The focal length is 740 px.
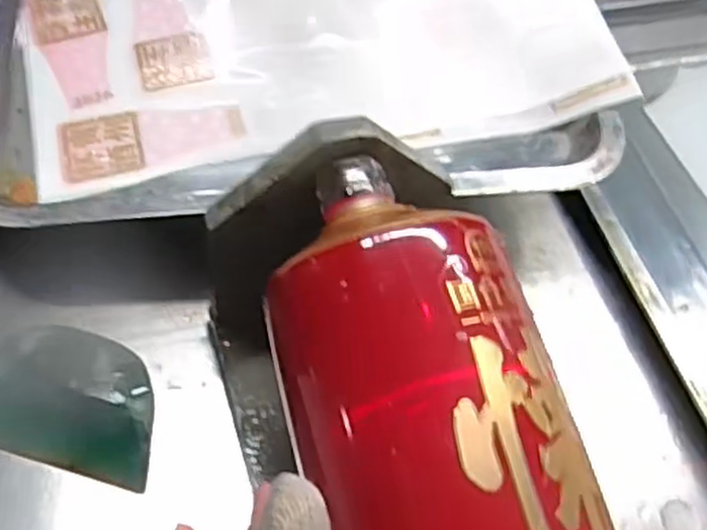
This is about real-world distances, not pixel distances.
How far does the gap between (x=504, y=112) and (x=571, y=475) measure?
0.218 metres

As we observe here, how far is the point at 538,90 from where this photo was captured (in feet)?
1.248

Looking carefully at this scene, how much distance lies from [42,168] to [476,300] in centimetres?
22.7

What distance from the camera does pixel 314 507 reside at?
0.155 meters

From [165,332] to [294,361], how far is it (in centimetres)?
14.2

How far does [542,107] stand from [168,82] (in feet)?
0.621

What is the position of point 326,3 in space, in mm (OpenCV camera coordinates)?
(-15, -144, 405)

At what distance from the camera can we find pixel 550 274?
39.9cm

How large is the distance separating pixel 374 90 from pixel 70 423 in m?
0.218

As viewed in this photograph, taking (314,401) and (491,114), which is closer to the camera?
(314,401)

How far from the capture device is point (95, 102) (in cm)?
36.3

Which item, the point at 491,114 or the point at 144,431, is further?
the point at 491,114

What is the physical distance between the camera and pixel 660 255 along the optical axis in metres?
0.408

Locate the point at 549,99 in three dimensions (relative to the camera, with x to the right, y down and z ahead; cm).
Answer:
(9.8, -8.3, 37.6)

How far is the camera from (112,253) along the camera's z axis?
1.179ft

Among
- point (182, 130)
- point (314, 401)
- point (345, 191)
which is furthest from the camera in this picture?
point (182, 130)

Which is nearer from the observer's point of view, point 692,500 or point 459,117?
point 692,500

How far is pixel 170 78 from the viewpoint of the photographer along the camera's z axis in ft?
1.227

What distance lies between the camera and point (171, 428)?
329 mm

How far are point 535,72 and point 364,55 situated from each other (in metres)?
0.089

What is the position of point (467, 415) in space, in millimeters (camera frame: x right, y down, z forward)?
(30, 39, 199)

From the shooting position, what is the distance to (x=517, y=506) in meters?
0.193

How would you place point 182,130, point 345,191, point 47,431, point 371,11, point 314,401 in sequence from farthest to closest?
point 371,11 → point 182,130 → point 47,431 → point 345,191 → point 314,401
